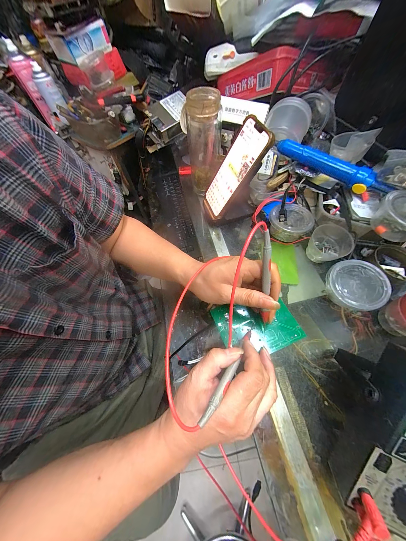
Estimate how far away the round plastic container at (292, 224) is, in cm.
35.0
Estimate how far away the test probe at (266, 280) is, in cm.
23.3
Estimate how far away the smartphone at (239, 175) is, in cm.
33.4
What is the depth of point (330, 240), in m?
0.295
